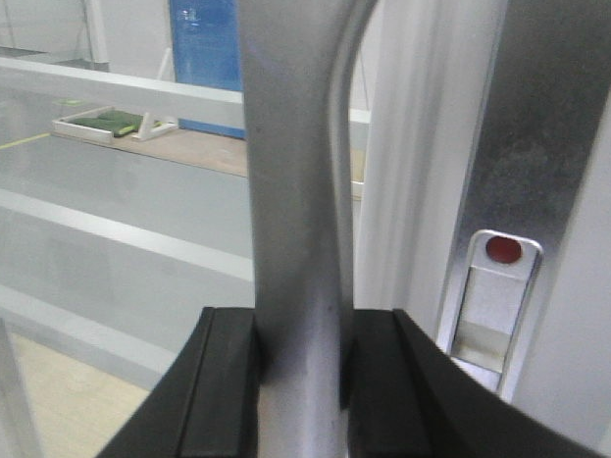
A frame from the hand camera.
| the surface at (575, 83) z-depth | 14.2 centimeters |
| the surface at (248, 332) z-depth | 9.5 centimeters |
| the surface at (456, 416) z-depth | 7.0 centimeters |
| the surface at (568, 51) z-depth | 13.9 centimeters |
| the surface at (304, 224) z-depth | 8.9 centimeters |
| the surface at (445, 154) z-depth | 19.8 centimeters |
